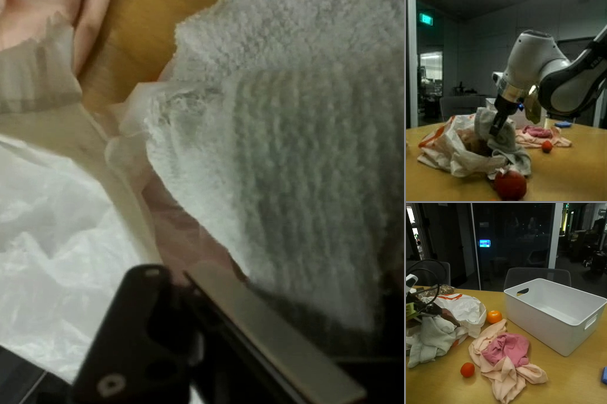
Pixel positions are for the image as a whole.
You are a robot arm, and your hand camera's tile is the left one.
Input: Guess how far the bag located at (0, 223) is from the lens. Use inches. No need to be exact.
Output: Maybe 10 inches.
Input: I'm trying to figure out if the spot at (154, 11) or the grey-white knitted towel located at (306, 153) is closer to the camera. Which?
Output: Going with the grey-white knitted towel located at (306, 153).
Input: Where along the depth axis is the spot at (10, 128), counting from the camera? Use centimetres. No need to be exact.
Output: That's 22 centimetres.
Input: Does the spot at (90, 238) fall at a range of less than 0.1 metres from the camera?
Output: no
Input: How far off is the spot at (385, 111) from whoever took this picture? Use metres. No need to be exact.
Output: Looks like 0.10 metres.
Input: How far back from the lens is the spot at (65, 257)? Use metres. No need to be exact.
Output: Roughly 0.23 metres from the viewpoint.
